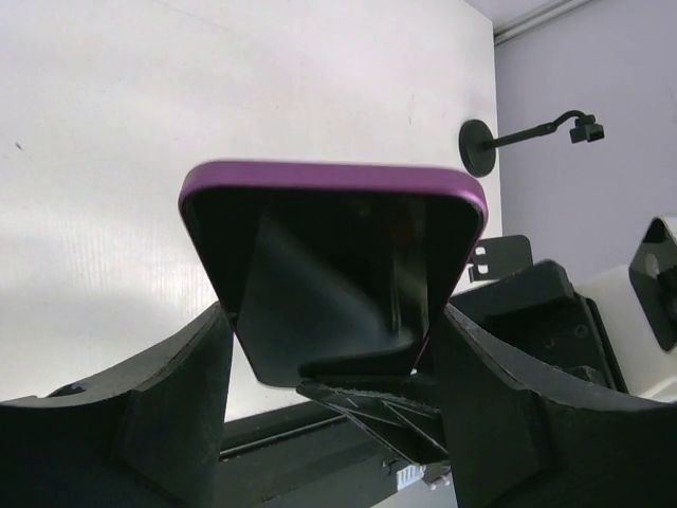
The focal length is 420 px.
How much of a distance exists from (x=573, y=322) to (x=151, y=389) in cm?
17.2

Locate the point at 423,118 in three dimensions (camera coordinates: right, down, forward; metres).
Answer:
(0.141, -0.244, 0.708)

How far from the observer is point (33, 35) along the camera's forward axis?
13.94 inches

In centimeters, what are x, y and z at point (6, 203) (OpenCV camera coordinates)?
(-27.5, -4.7, 33.7)

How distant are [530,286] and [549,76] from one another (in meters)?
0.839

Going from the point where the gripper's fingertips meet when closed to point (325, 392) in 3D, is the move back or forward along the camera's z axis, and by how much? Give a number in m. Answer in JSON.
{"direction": "forward", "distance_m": 0.033}

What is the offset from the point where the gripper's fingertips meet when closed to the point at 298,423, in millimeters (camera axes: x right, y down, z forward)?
(-51, 186, 366)

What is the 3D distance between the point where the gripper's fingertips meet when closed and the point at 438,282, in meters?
0.047

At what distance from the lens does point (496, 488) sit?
0.081m

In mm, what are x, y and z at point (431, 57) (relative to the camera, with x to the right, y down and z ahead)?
(159, -359, 730)

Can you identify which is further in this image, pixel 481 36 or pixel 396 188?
pixel 481 36

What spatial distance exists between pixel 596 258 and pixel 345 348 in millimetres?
793

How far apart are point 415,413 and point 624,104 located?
82.2 centimetres

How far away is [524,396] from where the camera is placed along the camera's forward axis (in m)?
0.068

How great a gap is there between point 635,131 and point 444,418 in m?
0.837

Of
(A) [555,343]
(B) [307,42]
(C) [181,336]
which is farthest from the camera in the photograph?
(B) [307,42]

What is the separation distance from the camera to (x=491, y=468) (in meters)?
0.083

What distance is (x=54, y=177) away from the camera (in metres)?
0.359

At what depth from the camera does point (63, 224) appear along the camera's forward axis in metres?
0.362

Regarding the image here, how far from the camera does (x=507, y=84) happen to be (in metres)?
0.914

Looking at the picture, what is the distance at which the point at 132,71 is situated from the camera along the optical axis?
15.96 inches

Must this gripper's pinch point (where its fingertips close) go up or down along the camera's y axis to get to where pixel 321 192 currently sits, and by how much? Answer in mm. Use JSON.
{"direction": "up", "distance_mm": 31}

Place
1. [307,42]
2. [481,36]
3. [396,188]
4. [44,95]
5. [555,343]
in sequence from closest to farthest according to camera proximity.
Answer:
[396,188] → [555,343] → [44,95] → [307,42] → [481,36]

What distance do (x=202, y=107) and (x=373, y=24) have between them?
337 millimetres

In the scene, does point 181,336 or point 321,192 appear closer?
point 321,192

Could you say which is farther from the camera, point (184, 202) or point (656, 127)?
point (656, 127)

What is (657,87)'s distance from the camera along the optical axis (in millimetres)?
711
